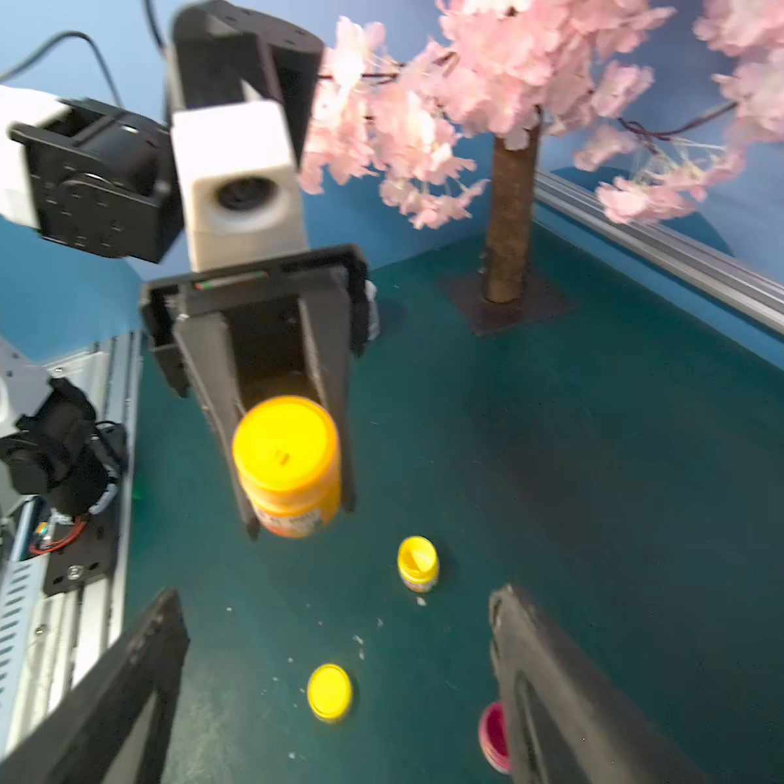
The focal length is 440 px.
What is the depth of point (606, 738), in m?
0.060
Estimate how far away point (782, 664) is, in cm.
31.1
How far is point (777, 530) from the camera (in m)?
0.373
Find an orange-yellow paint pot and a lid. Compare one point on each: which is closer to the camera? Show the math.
Orange-yellow paint pot: pixel (287, 458), depth ≈ 13.0 cm
Lid: pixel (331, 681), depth ≈ 34.5 cm
Comparison: 13.0 < 34.5
Closer to the camera: orange-yellow paint pot
